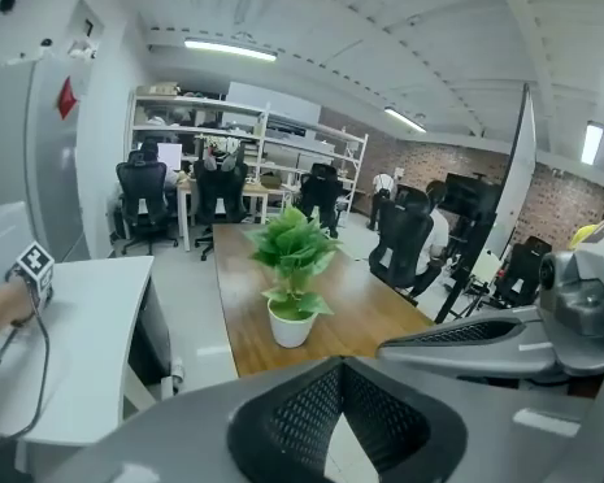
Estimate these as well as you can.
Can the camera see the plant right now? Answer in JSON.
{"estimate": true}
